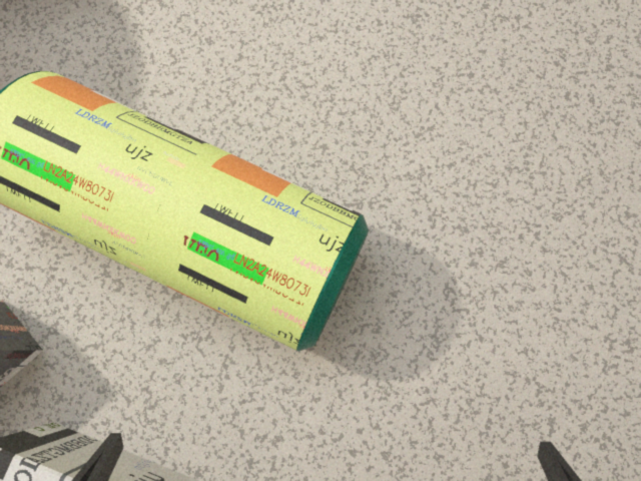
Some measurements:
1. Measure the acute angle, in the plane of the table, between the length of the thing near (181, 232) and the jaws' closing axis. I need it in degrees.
25
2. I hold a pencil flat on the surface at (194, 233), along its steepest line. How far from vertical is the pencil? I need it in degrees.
74
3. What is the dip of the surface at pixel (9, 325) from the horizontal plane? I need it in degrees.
90
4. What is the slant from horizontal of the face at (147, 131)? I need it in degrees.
41
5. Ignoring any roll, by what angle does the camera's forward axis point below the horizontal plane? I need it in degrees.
79
